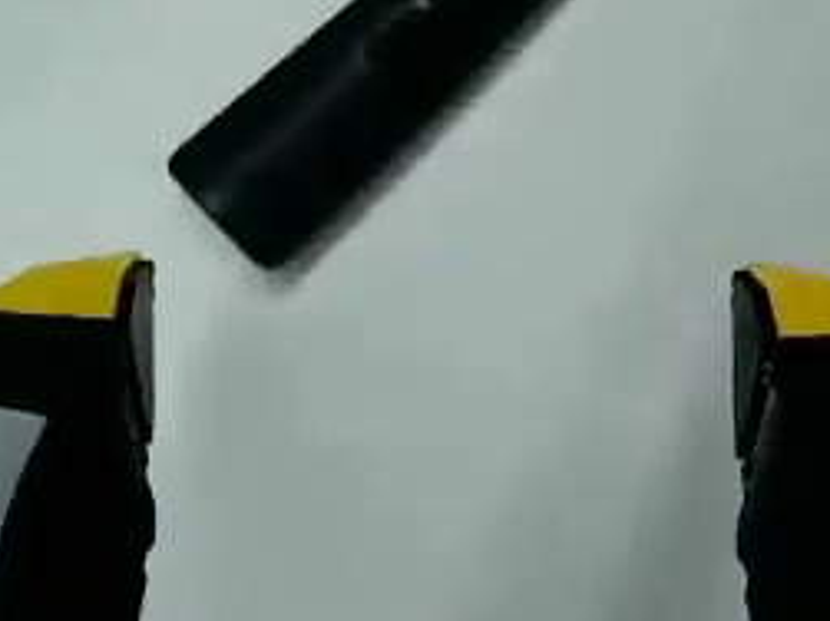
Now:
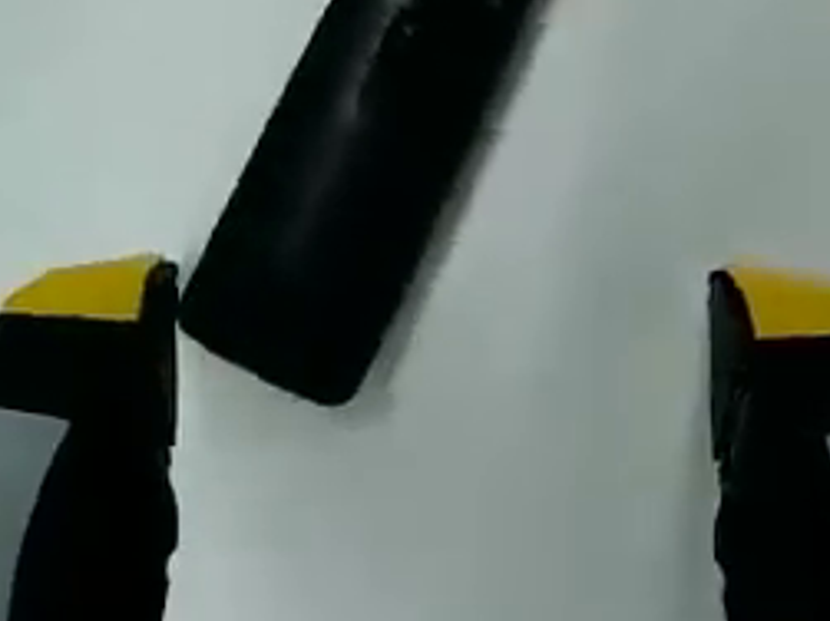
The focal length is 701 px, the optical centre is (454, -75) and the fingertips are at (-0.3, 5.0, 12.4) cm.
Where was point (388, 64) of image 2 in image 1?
[396, 37]
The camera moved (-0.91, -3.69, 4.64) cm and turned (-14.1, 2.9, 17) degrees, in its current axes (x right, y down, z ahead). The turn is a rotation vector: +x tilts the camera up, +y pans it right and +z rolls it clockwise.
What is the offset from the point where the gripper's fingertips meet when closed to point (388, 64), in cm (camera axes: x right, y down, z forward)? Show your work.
Match in image 1: (396, 37)
Lens distortion: small
Corrected for the turn = (396, 37) rotated by (14.1, -2.9, -17) degrees = (371, -117)
Shift in y = -117 - 64 = -181 px
Pixels from centre = -117 - (-75) = -42 px
Depth = (focal length * move down - pixels from centre * move ahead) / shift = (701 * (-3.69) - (-42) * 4.64) / (-181) = (-2586.69 - (-194.88)) / (-181) = -2391.81 / (-181) = 13.2 cm
Right of the camera = (x - centre x) * depth / focal length = (388 - 454) * 13.2 / 701 = -1.2 cm
Down from the camera = (y - centre y) * depth / focal length = (64 - (-75)) * 13.2 / 701 = 2.6 cm
Offset = (right, down, depth) - fingertips = (-1.2, 2.6, 13.2) - (-0.3, 5.0, 12.4) = (-0.9, -2.4, 0.8) cm
Would closing now pinch that exact spot? no
